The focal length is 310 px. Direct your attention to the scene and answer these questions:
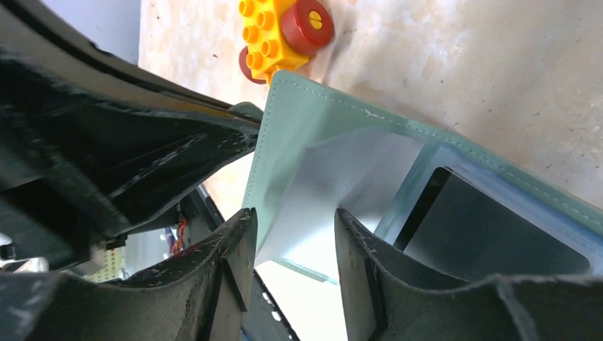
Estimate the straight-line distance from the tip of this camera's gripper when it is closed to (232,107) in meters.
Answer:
0.06

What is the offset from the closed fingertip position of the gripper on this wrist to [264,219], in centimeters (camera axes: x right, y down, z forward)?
(-1.5, 0.4, 1.0)

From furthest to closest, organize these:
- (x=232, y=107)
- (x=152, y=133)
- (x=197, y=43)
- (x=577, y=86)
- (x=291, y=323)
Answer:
(x=197, y=43) > (x=291, y=323) > (x=232, y=107) > (x=152, y=133) > (x=577, y=86)

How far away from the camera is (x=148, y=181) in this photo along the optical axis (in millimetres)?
138

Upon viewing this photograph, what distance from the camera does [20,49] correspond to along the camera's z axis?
82mm

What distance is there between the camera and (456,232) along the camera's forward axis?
0.12 m

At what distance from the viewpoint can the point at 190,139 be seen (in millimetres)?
138

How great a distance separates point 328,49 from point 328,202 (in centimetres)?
8.6

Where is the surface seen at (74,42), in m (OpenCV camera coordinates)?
(-0.082, -0.047, 0.110)

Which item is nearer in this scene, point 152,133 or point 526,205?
point 526,205

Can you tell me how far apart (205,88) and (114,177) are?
0.20 metres

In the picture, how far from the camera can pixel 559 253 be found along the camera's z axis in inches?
3.82

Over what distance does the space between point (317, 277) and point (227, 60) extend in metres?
0.19

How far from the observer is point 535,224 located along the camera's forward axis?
10.1 cm

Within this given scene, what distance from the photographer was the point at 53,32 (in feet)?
0.34

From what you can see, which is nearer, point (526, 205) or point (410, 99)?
point (526, 205)

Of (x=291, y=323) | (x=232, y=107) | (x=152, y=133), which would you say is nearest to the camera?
(x=152, y=133)

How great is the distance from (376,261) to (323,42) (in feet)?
0.41

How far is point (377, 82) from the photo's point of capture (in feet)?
0.49

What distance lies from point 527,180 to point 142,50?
0.51 metres

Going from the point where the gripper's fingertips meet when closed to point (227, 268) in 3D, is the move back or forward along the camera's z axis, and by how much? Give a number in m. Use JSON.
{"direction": "back", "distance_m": 0.057}

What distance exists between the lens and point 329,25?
16.4 cm

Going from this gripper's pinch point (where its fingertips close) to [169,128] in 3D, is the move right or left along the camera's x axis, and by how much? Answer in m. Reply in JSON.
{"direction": "left", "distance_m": 0.052}

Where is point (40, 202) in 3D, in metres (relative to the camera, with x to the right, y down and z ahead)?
(-0.091, 0.011, 0.106)

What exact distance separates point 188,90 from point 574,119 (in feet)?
0.49

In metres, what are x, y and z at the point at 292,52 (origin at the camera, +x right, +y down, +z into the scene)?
(-0.005, -0.065, 0.166)
